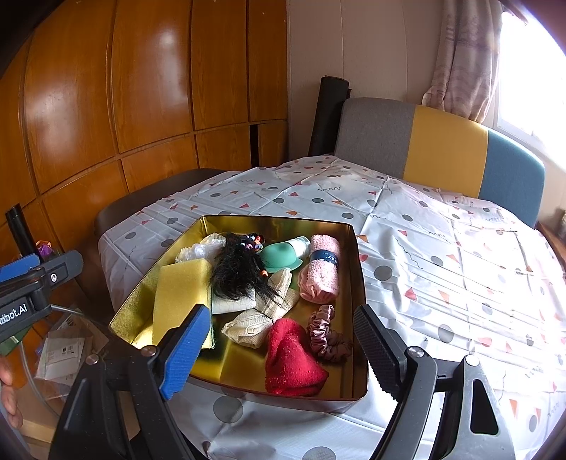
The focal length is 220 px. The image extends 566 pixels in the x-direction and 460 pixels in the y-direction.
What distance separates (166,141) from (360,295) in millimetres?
985

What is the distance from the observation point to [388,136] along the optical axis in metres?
0.830

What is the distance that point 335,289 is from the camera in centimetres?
26.2

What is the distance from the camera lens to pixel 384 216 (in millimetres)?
485

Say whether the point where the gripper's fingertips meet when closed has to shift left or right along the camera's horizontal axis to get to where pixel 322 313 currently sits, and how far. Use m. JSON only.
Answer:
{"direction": "right", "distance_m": 0.045}

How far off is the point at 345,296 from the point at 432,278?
6.97 inches

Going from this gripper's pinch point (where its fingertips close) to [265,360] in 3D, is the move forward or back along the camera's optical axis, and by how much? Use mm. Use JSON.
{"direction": "forward", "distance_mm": 87}

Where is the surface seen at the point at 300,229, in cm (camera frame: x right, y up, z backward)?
(3.4, 3.0, -37.1)

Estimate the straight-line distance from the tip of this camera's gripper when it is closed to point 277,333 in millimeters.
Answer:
97

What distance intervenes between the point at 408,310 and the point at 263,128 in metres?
1.298

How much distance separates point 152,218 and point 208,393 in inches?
18.85

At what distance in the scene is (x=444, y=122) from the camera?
0.640m

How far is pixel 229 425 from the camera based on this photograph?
0.156 metres

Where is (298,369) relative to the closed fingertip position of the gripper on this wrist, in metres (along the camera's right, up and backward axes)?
(0.014, -0.071, -0.042)

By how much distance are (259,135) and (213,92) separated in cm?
42.0

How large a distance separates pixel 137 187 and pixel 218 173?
14.89 inches

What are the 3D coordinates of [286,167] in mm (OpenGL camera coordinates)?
(21, 327, -856)

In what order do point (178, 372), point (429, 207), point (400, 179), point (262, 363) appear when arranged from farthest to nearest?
1. point (400, 179)
2. point (429, 207)
3. point (262, 363)
4. point (178, 372)

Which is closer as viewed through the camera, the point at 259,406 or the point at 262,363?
the point at 259,406

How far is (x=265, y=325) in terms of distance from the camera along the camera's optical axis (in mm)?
222

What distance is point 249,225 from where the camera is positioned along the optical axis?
0.390 metres

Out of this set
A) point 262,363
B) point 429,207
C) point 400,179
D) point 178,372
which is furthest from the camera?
point 400,179

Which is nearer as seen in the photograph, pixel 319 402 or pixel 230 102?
pixel 319 402

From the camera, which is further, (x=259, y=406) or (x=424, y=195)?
(x=424, y=195)

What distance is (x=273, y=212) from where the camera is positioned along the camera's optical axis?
497 millimetres

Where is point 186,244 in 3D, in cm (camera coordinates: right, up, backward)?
(-16.3, 0.5, -34.9)

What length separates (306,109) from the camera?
4.197 ft
